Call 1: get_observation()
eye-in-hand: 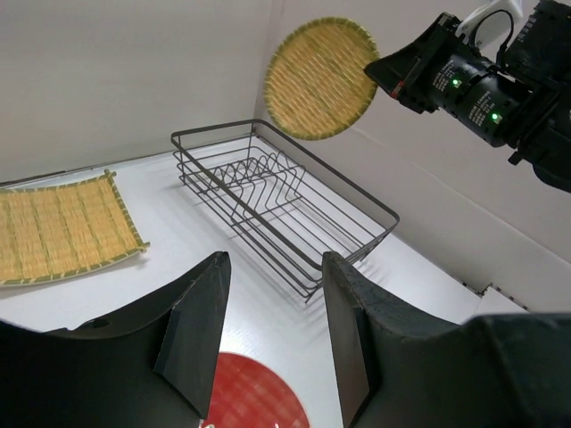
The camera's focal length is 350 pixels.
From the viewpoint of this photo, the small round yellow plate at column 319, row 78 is 497 millimeters away.
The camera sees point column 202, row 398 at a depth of 105 millimeters.
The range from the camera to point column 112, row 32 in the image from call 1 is 605 millimeters.
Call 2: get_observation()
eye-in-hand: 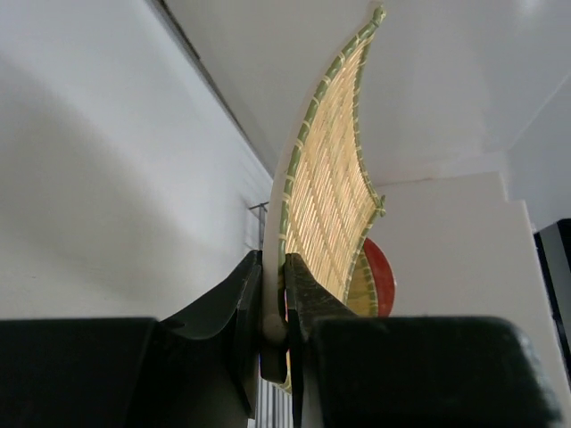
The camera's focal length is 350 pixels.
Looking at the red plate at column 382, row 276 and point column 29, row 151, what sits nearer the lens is point column 29, row 151.
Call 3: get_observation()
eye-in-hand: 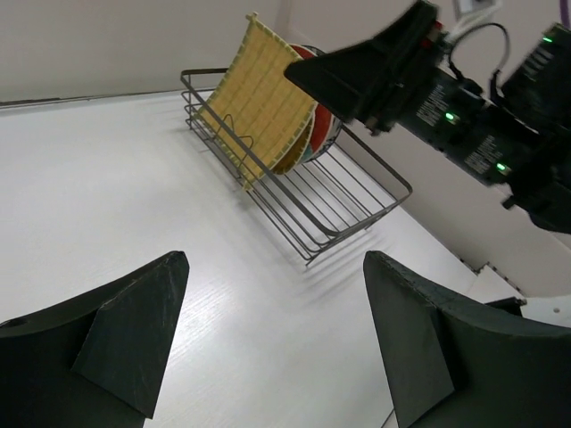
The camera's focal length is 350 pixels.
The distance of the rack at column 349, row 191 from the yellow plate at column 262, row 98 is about 277 millimeters.
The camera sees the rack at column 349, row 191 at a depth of 748 millimeters.
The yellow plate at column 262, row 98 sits 586 millimeters from the camera.
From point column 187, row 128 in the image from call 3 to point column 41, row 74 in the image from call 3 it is 250 millimeters.
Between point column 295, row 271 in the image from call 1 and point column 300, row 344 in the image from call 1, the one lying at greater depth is point column 295, row 271 in the image from call 1.
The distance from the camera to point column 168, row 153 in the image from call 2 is 352 millimeters.
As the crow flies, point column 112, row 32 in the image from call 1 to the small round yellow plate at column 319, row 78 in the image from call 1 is 390 millimeters.
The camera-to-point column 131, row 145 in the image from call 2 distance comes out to 296 millimeters.
